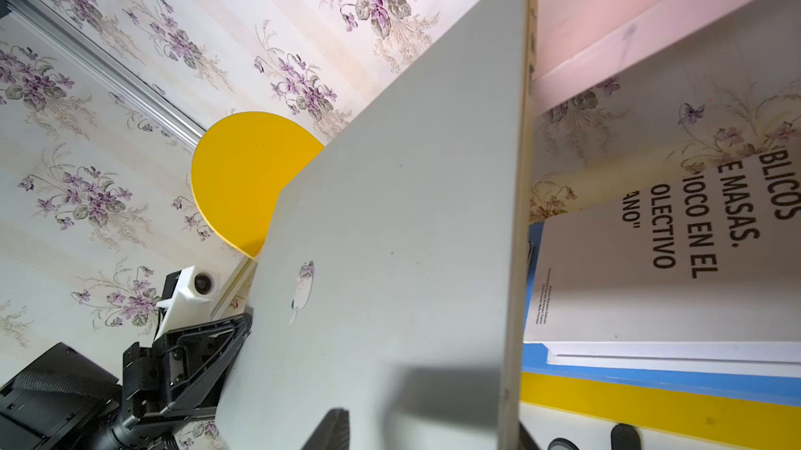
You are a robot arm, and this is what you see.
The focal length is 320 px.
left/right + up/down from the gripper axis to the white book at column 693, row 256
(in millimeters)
You'd move 220mm to the right and 33mm down.

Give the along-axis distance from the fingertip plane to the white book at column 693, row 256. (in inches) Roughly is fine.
Approximately 6in.

